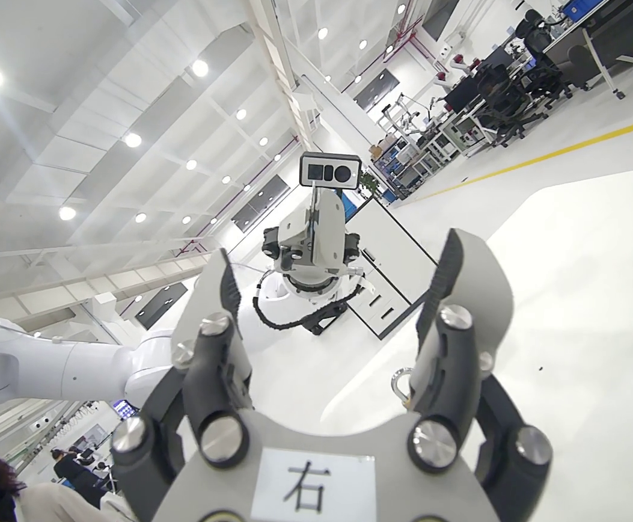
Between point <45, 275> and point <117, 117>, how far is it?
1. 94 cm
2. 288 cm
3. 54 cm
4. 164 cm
2.
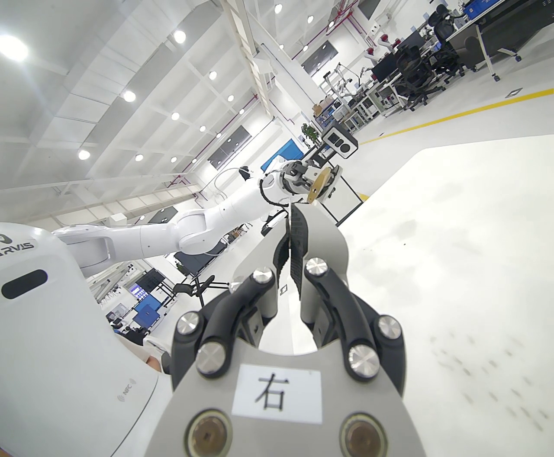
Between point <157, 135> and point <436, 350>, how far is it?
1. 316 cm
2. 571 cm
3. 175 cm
2.
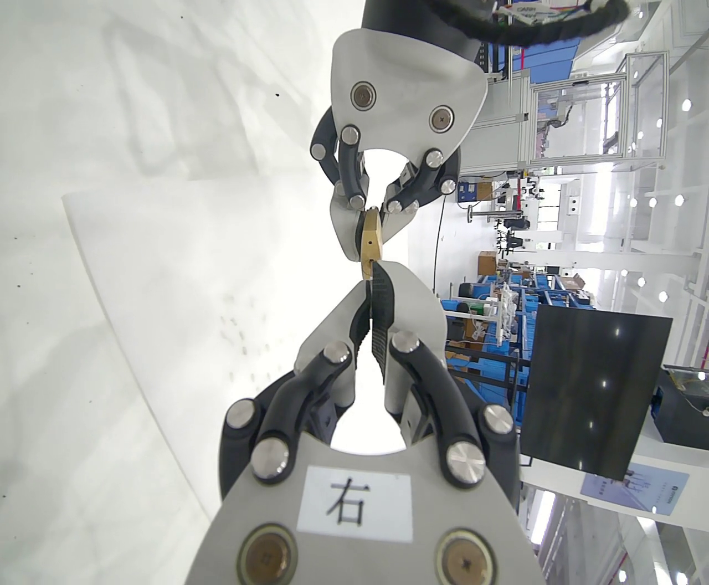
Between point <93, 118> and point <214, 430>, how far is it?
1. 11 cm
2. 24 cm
2.
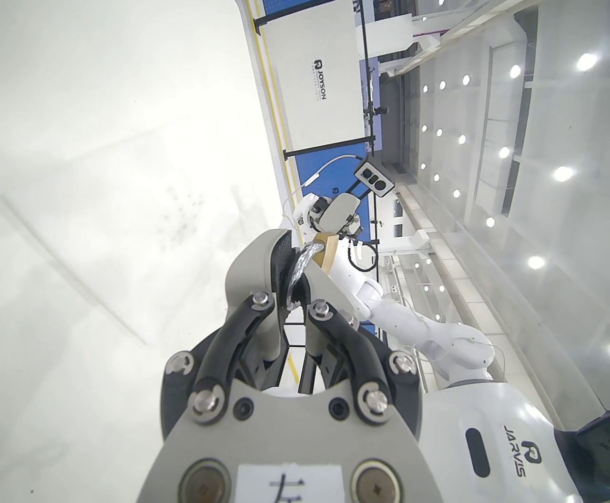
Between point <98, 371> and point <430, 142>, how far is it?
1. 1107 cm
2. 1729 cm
1.
